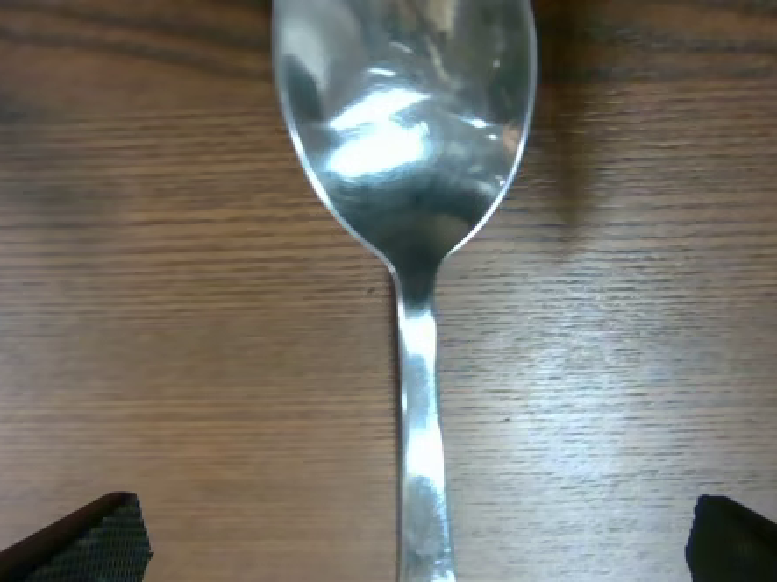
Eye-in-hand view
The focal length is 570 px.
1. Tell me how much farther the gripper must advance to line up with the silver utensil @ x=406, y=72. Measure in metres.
0.028 m.
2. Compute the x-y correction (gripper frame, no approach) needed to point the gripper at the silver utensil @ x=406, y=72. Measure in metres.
Left by 0.001 m, up by 0.068 m.
